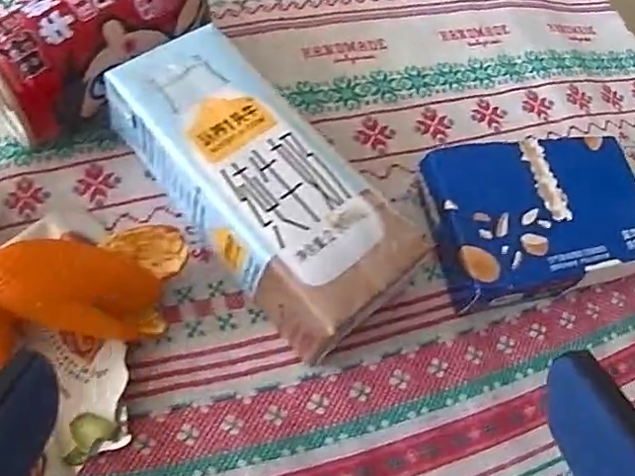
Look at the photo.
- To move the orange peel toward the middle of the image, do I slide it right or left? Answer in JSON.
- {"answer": "right"}
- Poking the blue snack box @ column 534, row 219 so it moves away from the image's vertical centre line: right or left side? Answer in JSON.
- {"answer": "left"}
